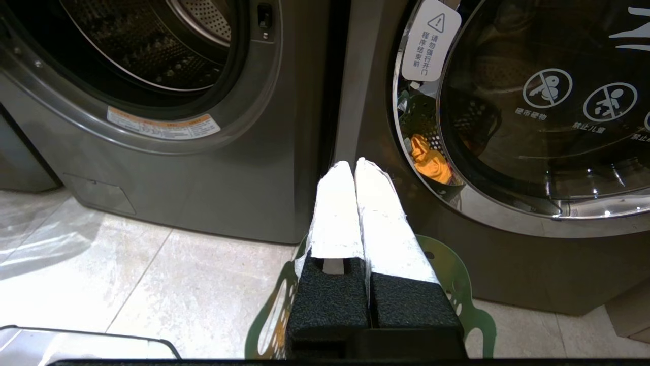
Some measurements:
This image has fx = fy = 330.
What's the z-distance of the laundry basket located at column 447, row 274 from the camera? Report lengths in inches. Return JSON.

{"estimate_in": 21.6}

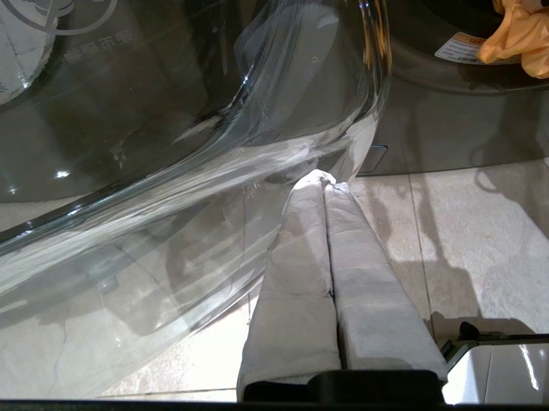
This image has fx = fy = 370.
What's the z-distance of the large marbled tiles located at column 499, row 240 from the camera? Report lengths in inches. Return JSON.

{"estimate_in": 28.0}

